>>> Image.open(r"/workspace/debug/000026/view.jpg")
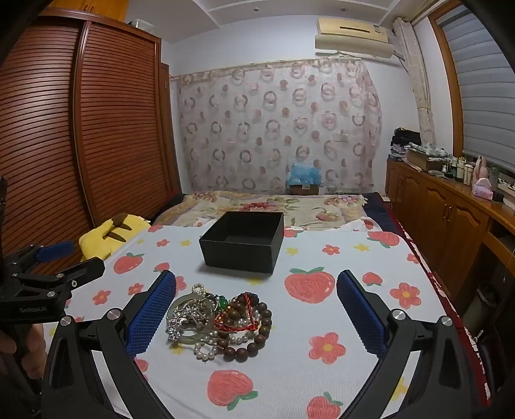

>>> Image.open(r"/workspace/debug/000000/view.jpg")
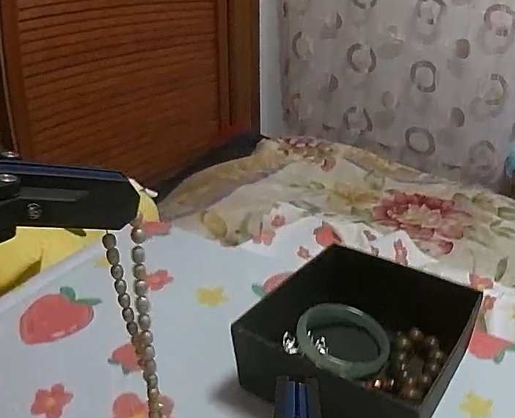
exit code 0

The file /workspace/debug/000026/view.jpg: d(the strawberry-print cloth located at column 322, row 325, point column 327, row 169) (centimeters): 207
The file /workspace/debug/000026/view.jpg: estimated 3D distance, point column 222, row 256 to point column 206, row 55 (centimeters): 253
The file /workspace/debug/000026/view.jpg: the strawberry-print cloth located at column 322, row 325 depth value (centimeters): 22
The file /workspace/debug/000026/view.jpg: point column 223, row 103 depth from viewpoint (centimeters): 196
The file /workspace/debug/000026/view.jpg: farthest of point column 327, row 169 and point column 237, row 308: point column 327, row 169
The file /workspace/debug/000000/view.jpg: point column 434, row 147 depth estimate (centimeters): 205
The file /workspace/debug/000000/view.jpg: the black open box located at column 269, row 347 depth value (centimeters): 26
